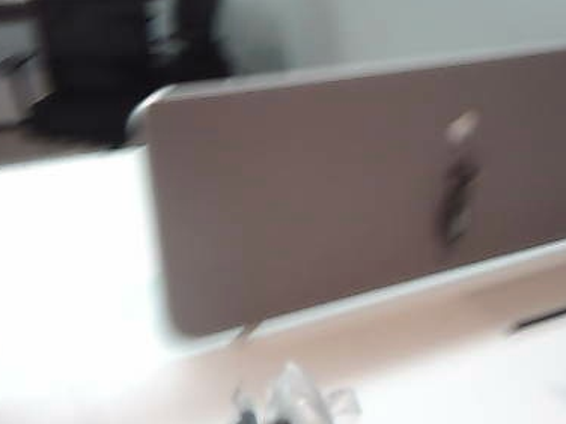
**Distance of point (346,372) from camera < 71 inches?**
yes

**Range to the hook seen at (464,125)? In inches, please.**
About 34.1 inches from the camera.

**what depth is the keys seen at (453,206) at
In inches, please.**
The keys seen at (453,206) sits about 36.0 inches away.

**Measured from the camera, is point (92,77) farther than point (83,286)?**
yes

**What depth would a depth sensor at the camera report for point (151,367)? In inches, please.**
Depth: 33.7 inches.

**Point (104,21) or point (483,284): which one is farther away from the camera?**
Point (104,21).

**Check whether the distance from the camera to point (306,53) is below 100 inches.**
no

